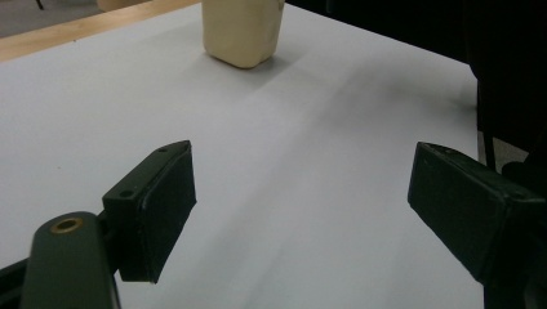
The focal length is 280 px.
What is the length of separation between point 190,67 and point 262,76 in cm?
9.2

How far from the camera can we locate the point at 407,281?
0.20 meters

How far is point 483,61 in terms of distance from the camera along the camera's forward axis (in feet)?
1.16

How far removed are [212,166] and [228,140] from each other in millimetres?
37

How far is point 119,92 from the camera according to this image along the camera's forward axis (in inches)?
11.78

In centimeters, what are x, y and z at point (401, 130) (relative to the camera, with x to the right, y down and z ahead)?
(15.1, -2.8, 32.9)

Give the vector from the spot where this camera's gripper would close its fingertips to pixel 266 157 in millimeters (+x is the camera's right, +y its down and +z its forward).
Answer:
(-17, 1, 153)

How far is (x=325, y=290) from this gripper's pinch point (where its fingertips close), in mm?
119

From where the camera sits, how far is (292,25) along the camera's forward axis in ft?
1.64

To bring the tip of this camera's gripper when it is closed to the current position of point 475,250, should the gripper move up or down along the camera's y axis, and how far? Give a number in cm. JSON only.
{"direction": "down", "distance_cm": 2.1}

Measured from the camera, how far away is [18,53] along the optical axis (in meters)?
0.35

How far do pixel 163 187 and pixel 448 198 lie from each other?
0.250ft

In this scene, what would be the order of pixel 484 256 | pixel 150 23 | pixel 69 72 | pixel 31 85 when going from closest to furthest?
1. pixel 484 256
2. pixel 31 85
3. pixel 69 72
4. pixel 150 23

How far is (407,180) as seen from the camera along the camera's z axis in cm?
27.3

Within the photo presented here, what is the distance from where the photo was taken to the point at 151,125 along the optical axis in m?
0.27

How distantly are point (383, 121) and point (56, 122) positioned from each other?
341 mm

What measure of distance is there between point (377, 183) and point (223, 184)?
0.468 ft

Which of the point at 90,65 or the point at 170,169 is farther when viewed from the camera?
the point at 90,65

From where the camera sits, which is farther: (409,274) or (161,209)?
(409,274)

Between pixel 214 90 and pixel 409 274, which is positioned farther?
pixel 214 90

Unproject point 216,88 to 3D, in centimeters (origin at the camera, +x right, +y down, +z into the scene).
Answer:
(-6.8, -7.9, 33.1)

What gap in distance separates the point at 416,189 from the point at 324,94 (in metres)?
0.29

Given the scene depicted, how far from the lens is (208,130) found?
279 millimetres

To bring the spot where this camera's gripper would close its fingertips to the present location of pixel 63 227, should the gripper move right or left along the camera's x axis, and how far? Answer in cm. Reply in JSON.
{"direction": "left", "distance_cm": 5.9}

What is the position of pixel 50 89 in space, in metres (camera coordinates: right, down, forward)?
(-0.229, -0.067, 0.285)

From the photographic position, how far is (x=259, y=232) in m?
0.21

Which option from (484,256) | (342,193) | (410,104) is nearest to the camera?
(484,256)
